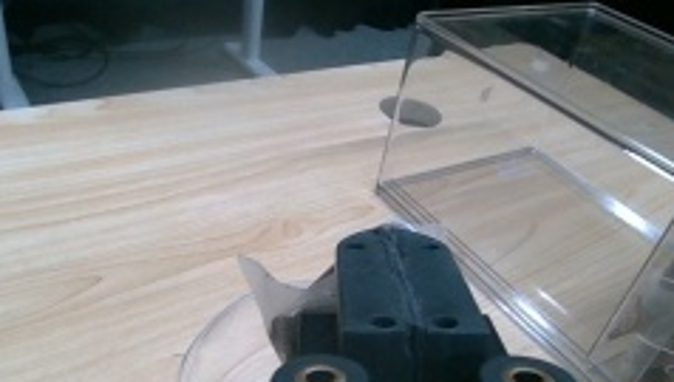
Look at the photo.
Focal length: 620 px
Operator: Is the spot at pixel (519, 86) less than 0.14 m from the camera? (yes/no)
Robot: No
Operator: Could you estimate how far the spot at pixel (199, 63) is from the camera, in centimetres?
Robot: 198.7 cm
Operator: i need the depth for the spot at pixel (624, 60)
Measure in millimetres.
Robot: 397 mm
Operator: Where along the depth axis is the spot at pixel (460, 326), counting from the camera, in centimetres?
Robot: 8.2 cm
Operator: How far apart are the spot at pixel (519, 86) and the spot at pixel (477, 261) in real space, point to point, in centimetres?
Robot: 9.5 cm
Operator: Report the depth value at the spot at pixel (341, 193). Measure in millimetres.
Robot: 379 mm
